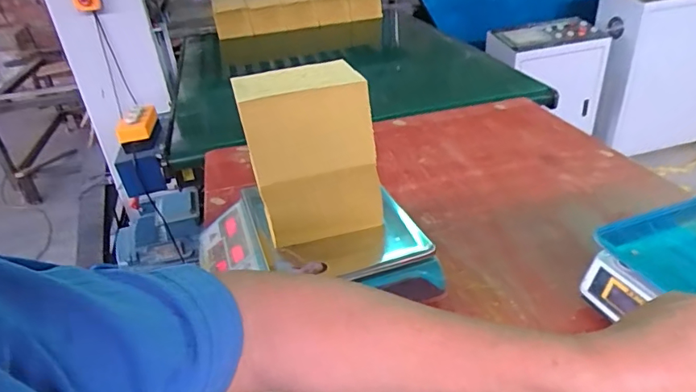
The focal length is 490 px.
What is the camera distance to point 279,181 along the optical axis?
2.107 ft

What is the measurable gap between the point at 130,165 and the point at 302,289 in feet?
3.232

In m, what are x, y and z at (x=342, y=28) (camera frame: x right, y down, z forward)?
(-0.025, -0.790, 2.303)

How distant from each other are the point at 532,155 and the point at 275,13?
1.473 meters

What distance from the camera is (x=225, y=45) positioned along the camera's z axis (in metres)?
2.063

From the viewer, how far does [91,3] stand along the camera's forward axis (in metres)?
1.472

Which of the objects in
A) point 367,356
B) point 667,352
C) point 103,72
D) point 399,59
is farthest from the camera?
point 399,59

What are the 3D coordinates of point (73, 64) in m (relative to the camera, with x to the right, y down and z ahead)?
(-0.924, -0.444, 1.642)

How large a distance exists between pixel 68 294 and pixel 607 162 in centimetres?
107.9

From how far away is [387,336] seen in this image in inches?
12.60

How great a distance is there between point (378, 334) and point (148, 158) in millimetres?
1032

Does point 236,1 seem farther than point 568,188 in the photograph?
Yes

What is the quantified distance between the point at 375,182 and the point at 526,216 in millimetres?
383

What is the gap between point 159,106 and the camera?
1.634 metres

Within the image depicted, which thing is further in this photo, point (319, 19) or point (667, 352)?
point (319, 19)

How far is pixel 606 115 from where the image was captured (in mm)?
2483

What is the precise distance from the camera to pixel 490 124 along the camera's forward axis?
1271 mm

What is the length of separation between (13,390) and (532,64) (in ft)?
7.904

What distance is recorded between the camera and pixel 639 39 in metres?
2.352

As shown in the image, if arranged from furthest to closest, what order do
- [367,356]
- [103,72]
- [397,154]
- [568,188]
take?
[103,72]
[397,154]
[568,188]
[367,356]

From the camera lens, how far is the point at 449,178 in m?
1.014

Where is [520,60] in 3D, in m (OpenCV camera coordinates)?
(0.790, -0.617, 2.229)
